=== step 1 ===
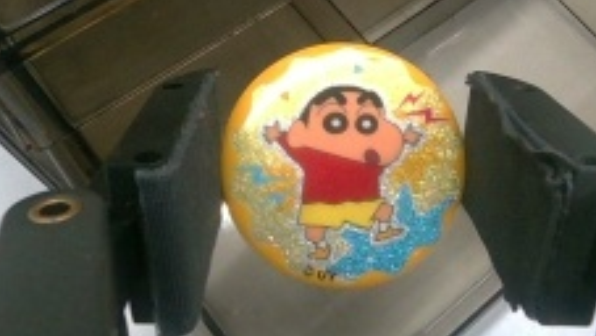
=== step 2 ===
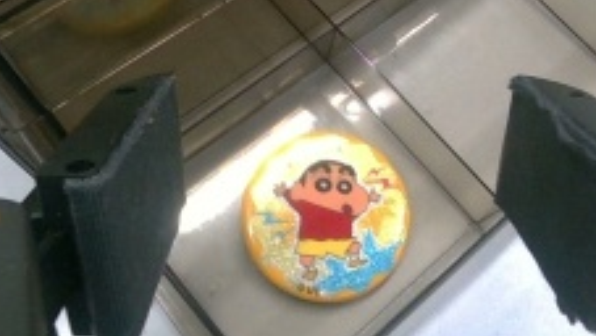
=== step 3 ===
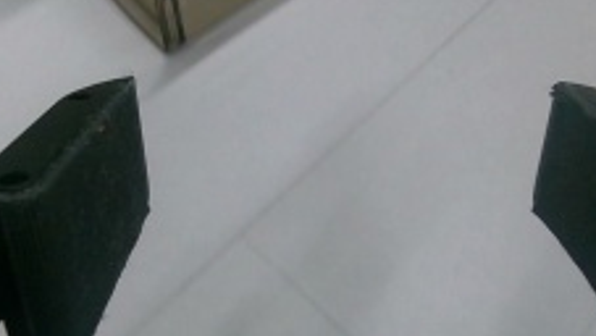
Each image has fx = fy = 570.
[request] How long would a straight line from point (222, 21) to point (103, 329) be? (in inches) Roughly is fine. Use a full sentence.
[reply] Measured in 3D, the distance from point (222, 21) to point (103, 329) is 4 inches.
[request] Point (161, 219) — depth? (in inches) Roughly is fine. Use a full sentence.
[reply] From where the picture was taken, point (161, 219) is about 7 inches away.
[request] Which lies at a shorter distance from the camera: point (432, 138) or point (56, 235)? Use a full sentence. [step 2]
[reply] Of point (432, 138) and point (56, 235), the camera is closer to point (56, 235).
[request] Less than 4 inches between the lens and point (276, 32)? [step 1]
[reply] No.
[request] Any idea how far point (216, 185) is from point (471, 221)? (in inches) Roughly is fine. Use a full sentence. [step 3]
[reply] The distance of point (216, 185) from point (471, 221) is about 3 inches.
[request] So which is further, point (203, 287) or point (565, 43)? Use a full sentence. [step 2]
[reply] Of point (203, 287) and point (565, 43), the one sitting further away is point (565, 43).
